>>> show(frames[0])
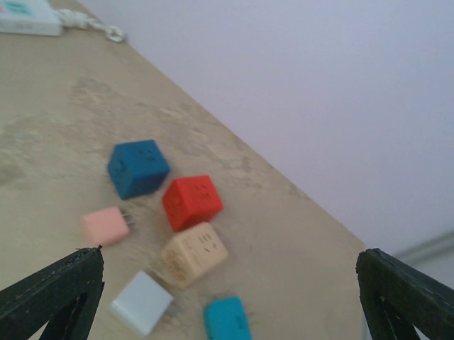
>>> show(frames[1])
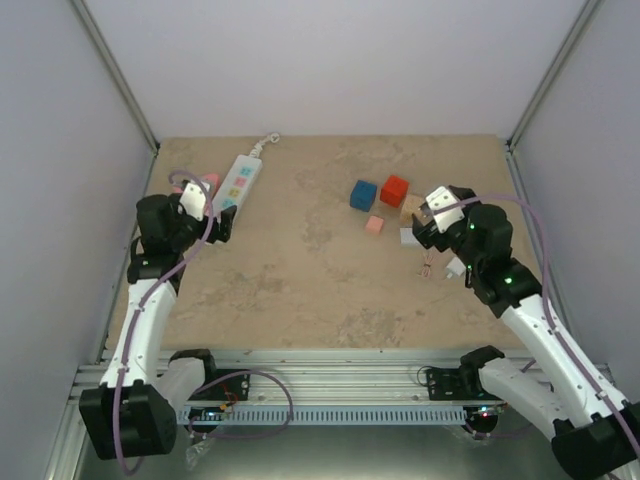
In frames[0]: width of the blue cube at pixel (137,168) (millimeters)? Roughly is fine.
83
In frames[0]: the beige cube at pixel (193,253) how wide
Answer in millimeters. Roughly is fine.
73
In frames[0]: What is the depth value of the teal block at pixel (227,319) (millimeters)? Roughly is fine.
347
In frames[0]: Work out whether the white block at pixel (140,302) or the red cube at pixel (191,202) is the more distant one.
red cube
